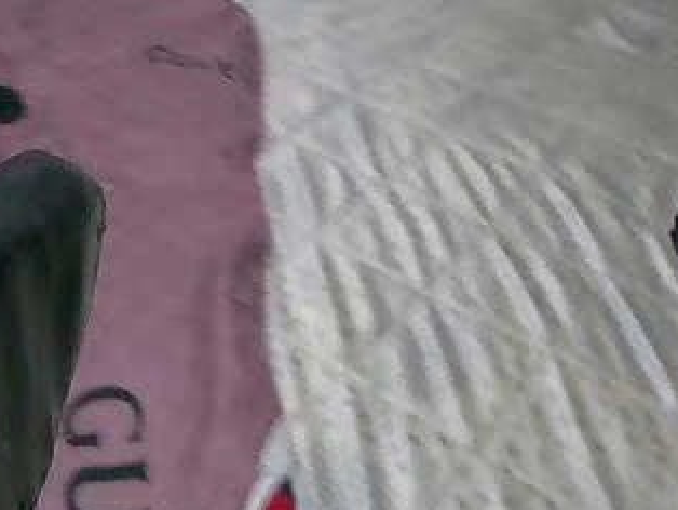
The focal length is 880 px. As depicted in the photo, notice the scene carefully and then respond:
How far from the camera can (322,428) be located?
1.807 ft

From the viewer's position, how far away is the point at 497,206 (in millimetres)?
727

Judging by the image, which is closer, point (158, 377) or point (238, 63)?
point (158, 377)

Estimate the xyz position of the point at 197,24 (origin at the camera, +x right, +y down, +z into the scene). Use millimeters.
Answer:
(-138, -224, 837)

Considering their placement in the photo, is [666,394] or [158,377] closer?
[158,377]

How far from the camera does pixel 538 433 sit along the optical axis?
56.7 centimetres

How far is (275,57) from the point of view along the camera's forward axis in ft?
2.844

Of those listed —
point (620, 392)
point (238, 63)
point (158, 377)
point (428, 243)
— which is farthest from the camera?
point (238, 63)

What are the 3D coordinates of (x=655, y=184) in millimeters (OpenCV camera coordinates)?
(277, -62, 774)

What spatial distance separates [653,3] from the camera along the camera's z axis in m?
1.062

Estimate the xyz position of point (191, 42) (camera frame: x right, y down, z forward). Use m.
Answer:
(-0.140, -0.201, 0.813)

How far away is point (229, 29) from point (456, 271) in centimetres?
35.1

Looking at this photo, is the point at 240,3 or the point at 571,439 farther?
the point at 240,3

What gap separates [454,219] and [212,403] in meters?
0.285

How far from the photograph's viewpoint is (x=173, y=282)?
57.6cm

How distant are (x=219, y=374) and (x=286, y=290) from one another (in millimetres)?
125

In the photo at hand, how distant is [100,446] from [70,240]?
0.424 meters

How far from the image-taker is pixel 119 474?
47.6cm

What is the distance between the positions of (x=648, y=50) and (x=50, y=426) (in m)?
0.982

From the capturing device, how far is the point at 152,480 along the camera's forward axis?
474 millimetres

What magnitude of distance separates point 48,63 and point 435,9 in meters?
0.441

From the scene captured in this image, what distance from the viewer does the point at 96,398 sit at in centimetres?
50.9

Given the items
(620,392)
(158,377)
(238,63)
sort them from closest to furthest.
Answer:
(158,377) < (620,392) < (238,63)
